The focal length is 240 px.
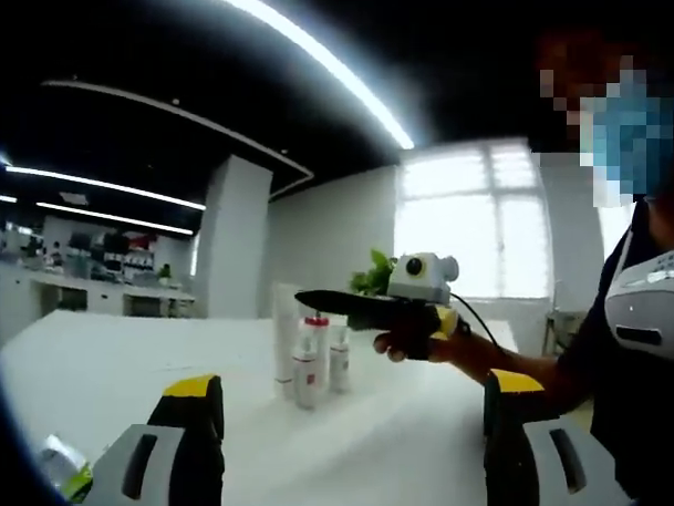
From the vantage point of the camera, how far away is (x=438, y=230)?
94.40 inches

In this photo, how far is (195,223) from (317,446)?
581.7 centimetres

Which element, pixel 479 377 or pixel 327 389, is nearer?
pixel 479 377

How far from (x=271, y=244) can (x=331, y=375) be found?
392.2 centimetres

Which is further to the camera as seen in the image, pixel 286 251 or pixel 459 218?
pixel 286 251

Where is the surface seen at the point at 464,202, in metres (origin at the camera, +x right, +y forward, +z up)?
(1.380, 2.263, 0.580)

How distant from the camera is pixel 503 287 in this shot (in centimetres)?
186.3

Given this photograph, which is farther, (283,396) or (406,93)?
(406,93)

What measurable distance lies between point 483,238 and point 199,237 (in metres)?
3.477

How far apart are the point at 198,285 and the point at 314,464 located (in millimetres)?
3026

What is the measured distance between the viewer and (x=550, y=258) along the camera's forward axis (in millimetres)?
1557

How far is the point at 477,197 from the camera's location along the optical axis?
7.122 ft

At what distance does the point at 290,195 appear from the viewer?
4046 mm

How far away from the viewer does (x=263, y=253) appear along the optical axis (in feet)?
13.797

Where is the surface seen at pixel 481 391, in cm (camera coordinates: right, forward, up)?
(27.7, 32.9, -26.2)

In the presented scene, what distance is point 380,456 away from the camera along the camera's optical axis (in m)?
0.182

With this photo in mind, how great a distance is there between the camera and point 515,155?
1.912 meters

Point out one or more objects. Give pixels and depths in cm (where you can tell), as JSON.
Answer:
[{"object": "potted plant", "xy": [372, 276], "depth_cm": 104.0}, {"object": "small white bottle", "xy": [341, 359], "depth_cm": 37.6}, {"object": "tall white tube", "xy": [283, 333], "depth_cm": 33.5}, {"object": "red-capped bottle", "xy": [313, 365], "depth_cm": 30.9}, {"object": "white table", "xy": [117, 367]}]
